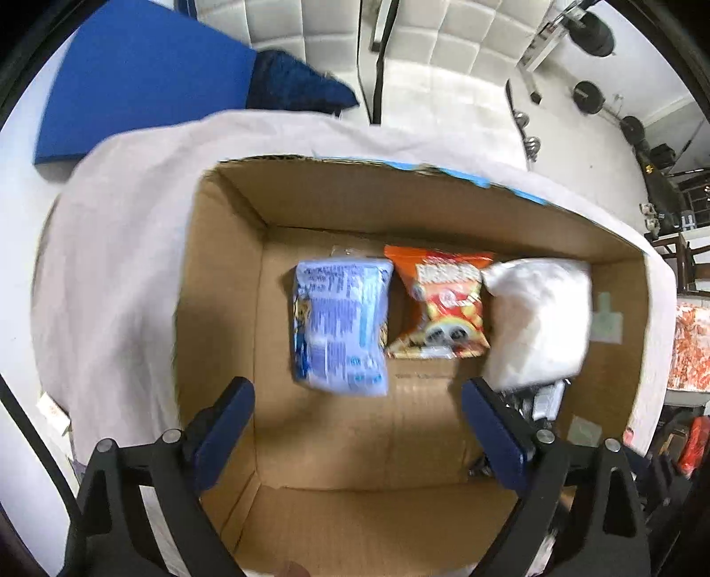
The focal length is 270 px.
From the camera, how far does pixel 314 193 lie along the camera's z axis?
14.6 centimetres

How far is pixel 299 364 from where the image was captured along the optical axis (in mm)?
198

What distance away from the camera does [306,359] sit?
18.9 centimetres

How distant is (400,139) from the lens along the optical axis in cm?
22.2

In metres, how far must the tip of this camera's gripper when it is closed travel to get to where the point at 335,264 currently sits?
0.074

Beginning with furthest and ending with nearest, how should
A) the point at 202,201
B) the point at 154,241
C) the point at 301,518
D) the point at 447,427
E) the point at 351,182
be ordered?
the point at 447,427
the point at 154,241
the point at 301,518
the point at 351,182
the point at 202,201

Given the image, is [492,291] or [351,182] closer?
[351,182]

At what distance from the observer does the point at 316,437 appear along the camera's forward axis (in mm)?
213

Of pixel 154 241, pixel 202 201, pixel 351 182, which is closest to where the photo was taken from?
pixel 202 201

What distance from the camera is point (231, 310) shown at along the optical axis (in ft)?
0.521

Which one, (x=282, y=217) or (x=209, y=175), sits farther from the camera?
(x=282, y=217)

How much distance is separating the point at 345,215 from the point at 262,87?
50.4 centimetres

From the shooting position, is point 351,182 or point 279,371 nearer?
point 351,182

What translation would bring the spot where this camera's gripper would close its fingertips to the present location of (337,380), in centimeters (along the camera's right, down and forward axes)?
(-1.2, 2.0, 5.1)

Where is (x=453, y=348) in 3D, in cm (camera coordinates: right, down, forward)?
(7.4, 3.6, 19.6)

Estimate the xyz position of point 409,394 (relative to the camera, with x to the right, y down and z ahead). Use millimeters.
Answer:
(45, 80, 221)

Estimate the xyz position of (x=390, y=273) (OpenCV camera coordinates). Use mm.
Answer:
(23, -18, 182)

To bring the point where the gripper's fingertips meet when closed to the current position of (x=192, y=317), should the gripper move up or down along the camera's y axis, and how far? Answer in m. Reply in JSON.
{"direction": "up", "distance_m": 0.027}

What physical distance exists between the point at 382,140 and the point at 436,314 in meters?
0.166

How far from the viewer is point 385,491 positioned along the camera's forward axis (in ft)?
0.699

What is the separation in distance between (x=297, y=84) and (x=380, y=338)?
576mm

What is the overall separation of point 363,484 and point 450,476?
0.089 meters

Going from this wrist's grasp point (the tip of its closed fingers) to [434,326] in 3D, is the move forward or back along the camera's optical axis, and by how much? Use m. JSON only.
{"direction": "forward", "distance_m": 0.044}

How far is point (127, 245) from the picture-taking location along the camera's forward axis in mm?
183

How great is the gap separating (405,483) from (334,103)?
0.679m

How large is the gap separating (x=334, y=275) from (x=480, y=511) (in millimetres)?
238

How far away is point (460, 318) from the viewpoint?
0.175 metres
